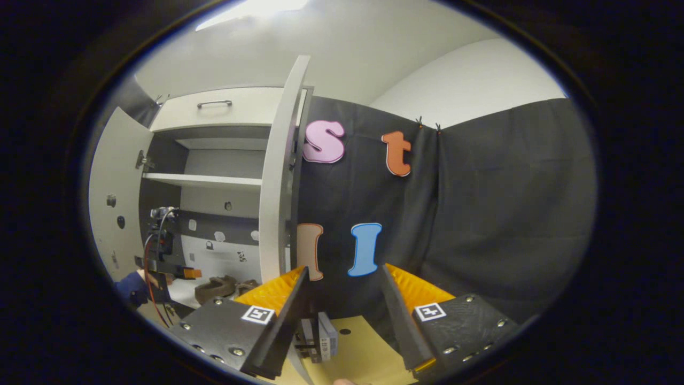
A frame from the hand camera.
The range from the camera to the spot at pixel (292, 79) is 13.2 cm.
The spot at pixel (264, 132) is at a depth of 37.3 cm.
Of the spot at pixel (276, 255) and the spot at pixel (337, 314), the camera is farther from the spot at pixel (337, 314).
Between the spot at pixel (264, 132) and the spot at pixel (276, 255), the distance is 37.6 cm.
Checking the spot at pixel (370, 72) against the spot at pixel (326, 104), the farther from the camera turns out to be the spot at pixel (370, 72).
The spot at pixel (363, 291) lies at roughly 78.6 cm from the camera.
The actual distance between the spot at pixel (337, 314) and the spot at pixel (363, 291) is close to 21.5 cm.
